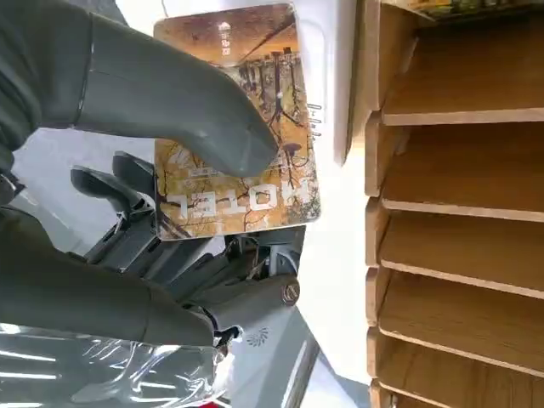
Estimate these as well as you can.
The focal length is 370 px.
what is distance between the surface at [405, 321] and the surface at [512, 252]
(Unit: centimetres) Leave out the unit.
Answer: 4
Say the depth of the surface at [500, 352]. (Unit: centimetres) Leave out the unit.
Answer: 11
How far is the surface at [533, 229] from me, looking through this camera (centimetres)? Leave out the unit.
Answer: 11
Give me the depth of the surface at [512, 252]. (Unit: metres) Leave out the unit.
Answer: 0.10
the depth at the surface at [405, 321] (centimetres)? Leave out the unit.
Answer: 12
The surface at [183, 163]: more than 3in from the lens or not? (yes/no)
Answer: yes
